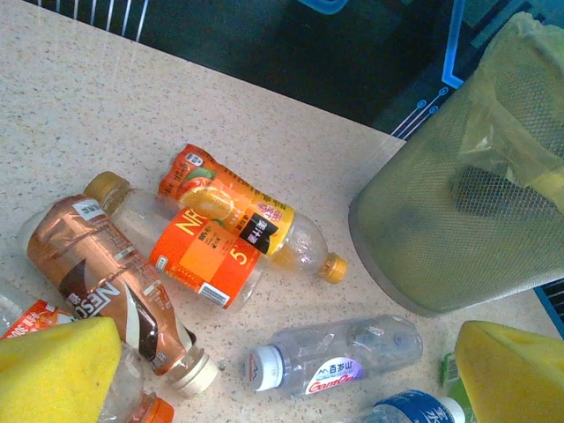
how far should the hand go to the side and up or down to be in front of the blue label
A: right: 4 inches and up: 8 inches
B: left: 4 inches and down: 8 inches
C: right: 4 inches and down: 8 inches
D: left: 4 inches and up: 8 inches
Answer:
C
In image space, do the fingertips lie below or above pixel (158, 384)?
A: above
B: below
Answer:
A
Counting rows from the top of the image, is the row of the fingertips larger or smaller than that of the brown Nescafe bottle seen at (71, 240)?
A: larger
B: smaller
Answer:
A
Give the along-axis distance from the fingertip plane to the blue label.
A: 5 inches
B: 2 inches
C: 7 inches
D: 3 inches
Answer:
A
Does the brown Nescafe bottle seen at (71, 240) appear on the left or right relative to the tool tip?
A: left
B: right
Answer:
A
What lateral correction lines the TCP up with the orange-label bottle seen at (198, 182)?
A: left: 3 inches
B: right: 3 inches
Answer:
A
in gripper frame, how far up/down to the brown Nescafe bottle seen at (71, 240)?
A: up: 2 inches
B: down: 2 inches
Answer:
B
